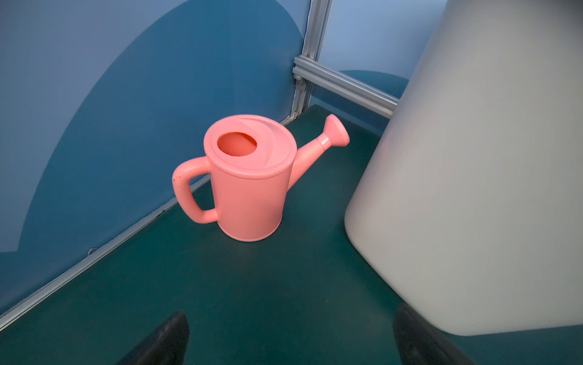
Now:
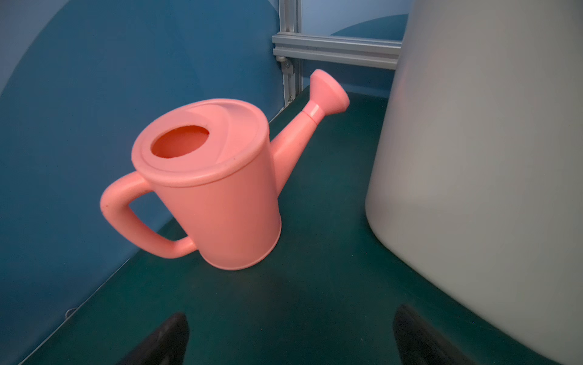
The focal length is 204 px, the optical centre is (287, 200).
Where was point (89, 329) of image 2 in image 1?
[126, 264]
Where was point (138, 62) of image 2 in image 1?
[196, 64]
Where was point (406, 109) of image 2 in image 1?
[383, 164]
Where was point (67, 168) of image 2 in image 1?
[128, 135]
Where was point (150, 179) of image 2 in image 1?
[217, 166]
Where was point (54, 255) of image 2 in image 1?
[99, 201]
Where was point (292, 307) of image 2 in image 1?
[283, 274]
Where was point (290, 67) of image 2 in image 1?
[303, 85]
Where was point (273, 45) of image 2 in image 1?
[294, 64]
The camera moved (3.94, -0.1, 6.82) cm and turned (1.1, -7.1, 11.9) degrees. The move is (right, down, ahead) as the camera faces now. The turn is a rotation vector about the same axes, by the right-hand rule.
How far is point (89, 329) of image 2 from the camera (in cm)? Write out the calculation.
In image 1: (126, 264)
Lens distortion: small, but non-square pixels can throw off triangulation
Depth ≈ 17.5 cm
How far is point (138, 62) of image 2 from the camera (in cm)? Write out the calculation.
In image 1: (196, 64)
Lens distortion: small, but non-square pixels can throw off triangulation
Depth ≈ 20.8 cm
